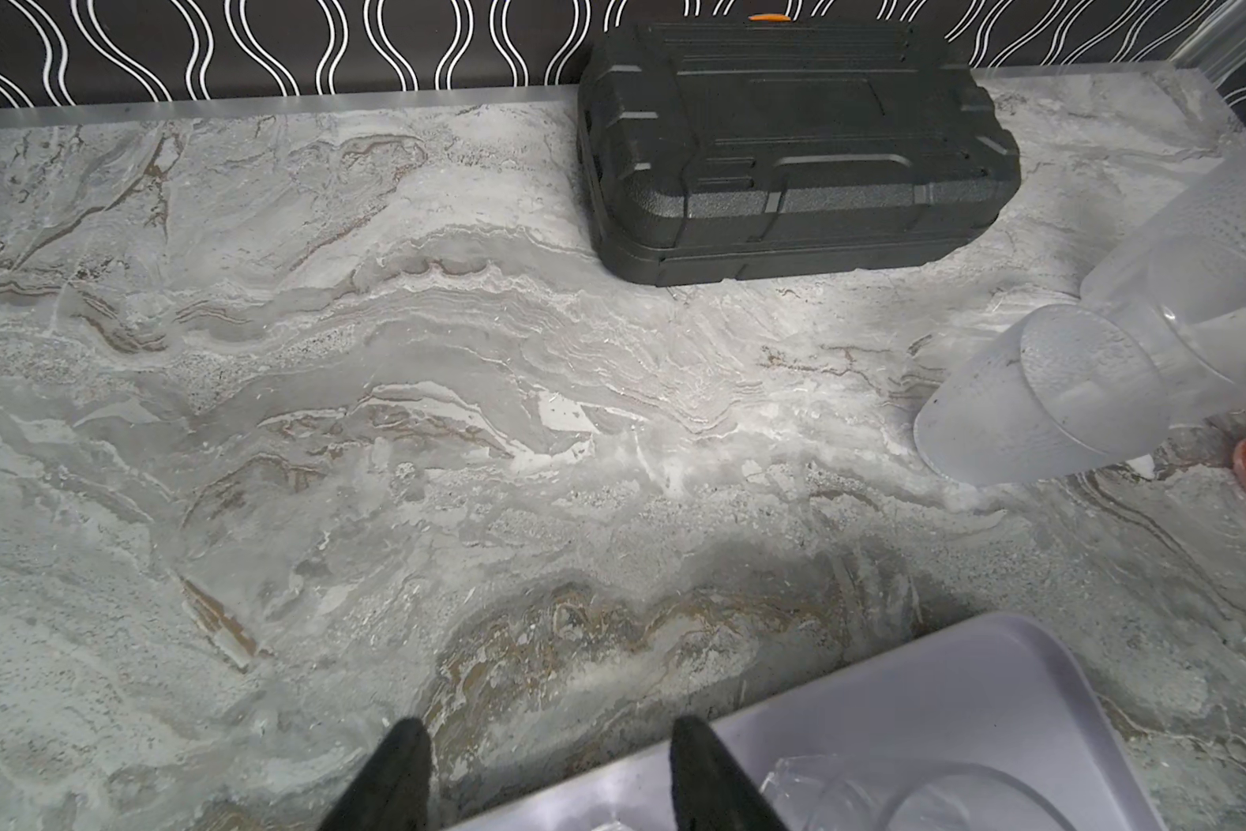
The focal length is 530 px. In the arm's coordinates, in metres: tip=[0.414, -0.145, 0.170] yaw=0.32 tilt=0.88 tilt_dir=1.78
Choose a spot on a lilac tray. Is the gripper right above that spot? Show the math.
Lilac tray: at (979, 693)
Spot straight below the gripper: (509, 714)
Gap right in the image ≈ 0.231 m
Gap up in the image ≈ 0.007 m
Image right, in the arm's axes = (cos(yaw), sin(yaw)) = (cos(0.32), sin(0.32)) = (0.949, 0.315)
Image up, in the arm's axes = (-sin(yaw), cos(yaw)) = (-0.315, 0.949)
Move = gap right × image right + gap up × image up = 0.231 × (0.949, 0.315) + 0.007 × (-0.315, 0.949) = (0.217, 0.079) m
New position = tip + move = (0.414, -0.145) + (0.217, 0.079) = (0.631, -0.066) m
Length of the move = √(0.217² + 0.079²) = 0.231 m
Lined up (within 0.02 m)? 0.231 ≥ 0.02, so no
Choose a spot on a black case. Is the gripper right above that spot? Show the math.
Black case: at (784, 149)
Spot straight below the gripper: (509, 714)
Gap right in the image ≈ 0.136 m
Gap up in the image ≈ 0.256 m
Image right, in the arm's axes = (cos(yaw), sin(yaw)) = (cos(0.32), sin(0.32)) = (0.949, 0.315)
Image up, in the arm's axes = (-sin(yaw), cos(yaw)) = (-0.315, 0.949)
Move = gap right × image right + gap up × image up = 0.136 × (0.949, 0.315) + 0.256 × (-0.315, 0.949) = (0.048, 0.286) m
New position = tip + move = (0.414, -0.145) + (0.048, 0.286) = (0.462, 0.141) m
Length of the move = √(0.048² + 0.286²) = 0.290 m
Lined up (within 0.02 m)? 0.290 ≥ 0.02, so no
